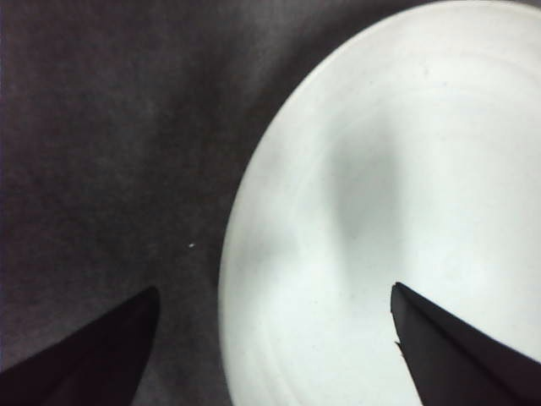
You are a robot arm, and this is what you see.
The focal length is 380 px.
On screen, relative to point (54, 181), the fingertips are lower.
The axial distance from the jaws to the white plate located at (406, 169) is 5 cm.
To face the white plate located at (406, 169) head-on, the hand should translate 5 cm right and 3 cm up.
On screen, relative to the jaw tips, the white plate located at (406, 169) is higher.
